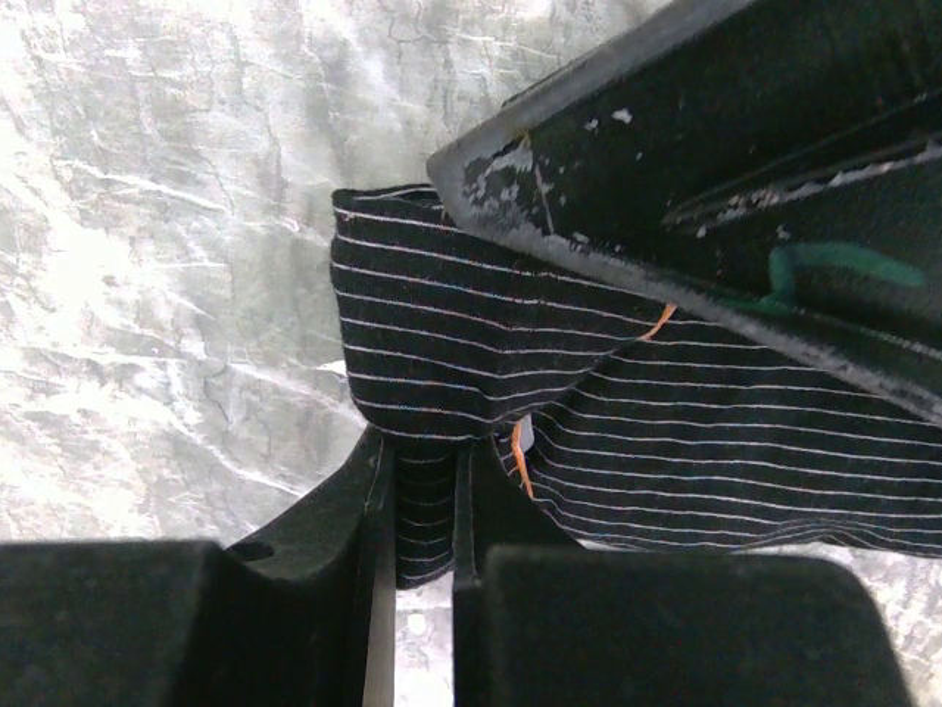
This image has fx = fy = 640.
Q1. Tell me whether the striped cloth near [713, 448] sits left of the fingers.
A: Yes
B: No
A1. B

